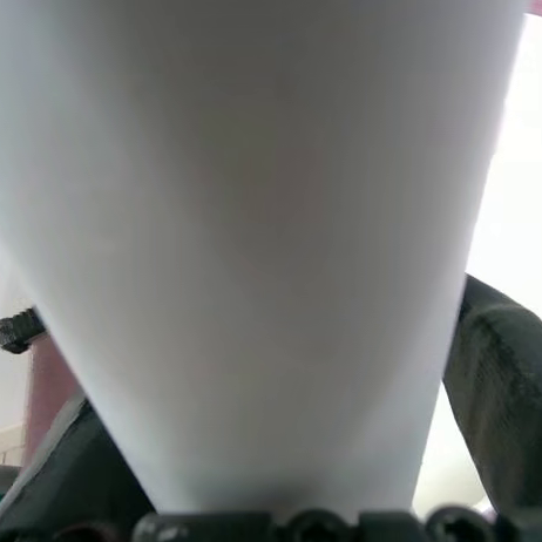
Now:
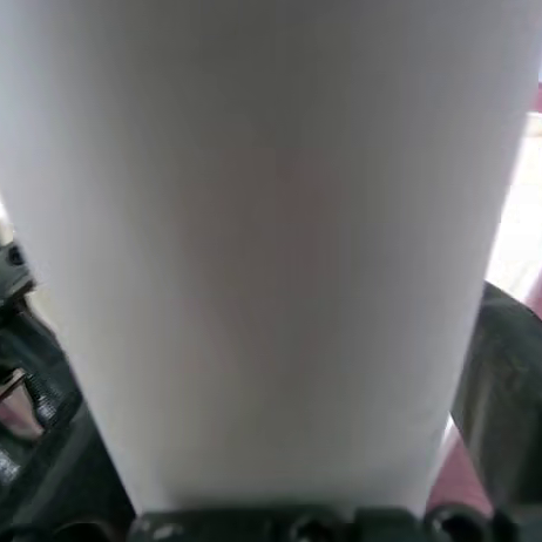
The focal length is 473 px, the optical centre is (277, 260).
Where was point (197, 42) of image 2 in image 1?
out of view
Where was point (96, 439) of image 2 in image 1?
on the gripper
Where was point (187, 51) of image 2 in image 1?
out of view
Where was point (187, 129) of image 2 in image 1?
out of view
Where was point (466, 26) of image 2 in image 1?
out of view
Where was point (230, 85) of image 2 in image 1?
out of view
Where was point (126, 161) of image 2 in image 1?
out of view
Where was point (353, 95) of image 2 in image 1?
out of view
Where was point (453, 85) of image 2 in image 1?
out of view
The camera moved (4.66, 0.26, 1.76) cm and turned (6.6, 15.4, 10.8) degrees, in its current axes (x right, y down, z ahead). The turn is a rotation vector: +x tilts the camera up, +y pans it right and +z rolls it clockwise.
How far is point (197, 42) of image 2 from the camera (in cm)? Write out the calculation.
Match in image 1: out of view, so can't triangulate
Depth: about 3.8 cm
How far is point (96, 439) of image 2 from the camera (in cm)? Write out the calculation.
Match in image 1: it moves with the camera, so can't triangulate
Depth: about 6.7 cm
